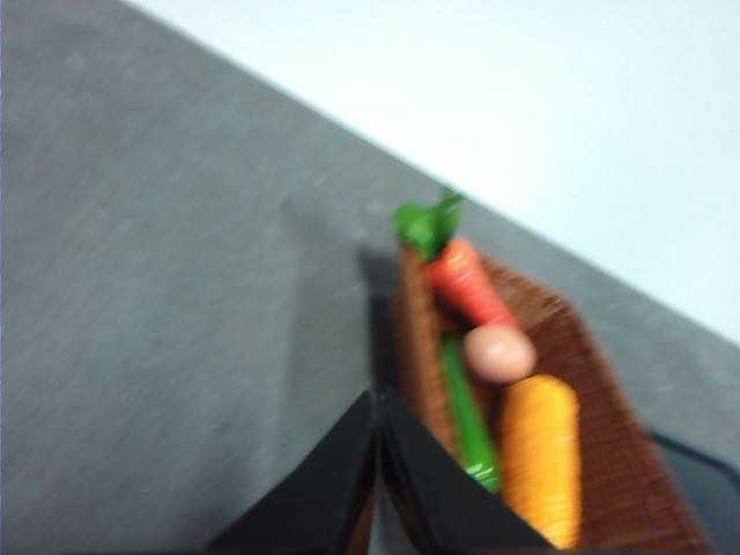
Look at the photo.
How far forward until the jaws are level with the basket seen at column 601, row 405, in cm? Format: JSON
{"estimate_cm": 24.4}

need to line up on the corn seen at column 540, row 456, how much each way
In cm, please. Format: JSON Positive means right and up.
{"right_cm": 9.6, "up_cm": -13.9}

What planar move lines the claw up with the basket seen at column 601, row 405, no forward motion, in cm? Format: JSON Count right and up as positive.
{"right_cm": 17.2, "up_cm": -16.5}

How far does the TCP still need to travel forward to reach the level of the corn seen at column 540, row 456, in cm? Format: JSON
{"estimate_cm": 15.3}

